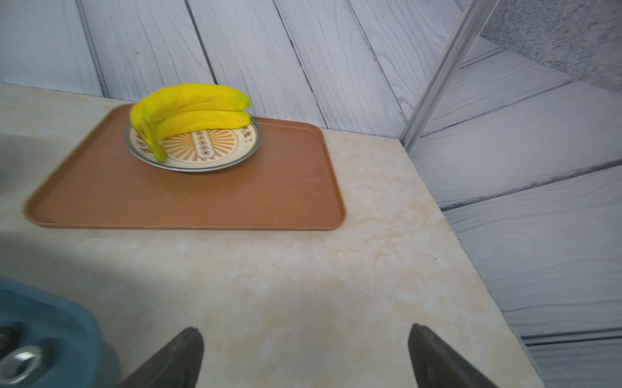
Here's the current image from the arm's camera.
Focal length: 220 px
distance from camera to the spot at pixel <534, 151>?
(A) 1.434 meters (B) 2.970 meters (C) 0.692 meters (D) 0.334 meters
(D)

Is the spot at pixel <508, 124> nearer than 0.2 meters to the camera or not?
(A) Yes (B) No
(B)

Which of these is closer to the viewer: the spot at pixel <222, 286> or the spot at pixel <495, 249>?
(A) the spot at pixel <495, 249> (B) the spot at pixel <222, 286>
(B)

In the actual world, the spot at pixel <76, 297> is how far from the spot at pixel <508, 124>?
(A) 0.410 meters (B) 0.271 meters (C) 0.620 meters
(C)

